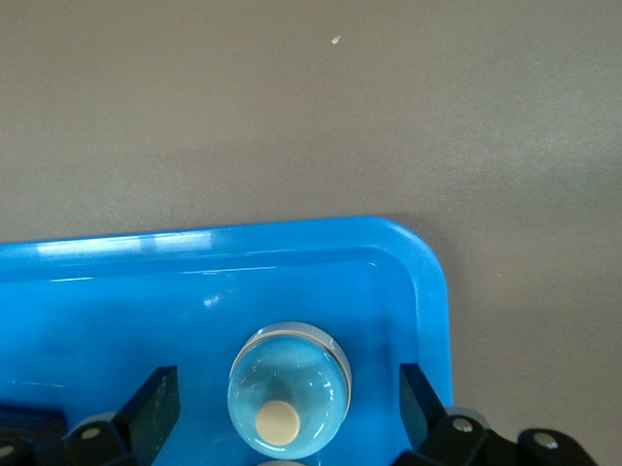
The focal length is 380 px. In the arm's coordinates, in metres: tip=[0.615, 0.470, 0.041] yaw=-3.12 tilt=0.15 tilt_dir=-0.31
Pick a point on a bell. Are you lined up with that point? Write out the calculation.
Bell: at (289, 391)
Spot straight below the gripper: (291, 364)
Error right in the picture ≈ -0.001 m
Error up in the picture ≈ -0.011 m
Picture right, in the arm's axes = (cos(yaw), sin(yaw)) = (cos(-3.12), sin(-3.12)) = (-1.000, -0.022)
Picture up, in the arm's axes = (-sin(yaw), cos(yaw)) = (0.022, -1.000)
Move = error right × picture right + error up × picture up = -0.001 × (-1.000, -0.022) + (-0.011) × (0.022, -1.000) = (0.001, 0.011) m
New position = tip + move = (0.615, 0.470) + (0.001, 0.011) = (0.616, 0.481) m
Length of the move = √(0.001² + 0.011²) = 0.011 m
Lined up (within 0.02 m)? 0.011 < 0.02, so yes
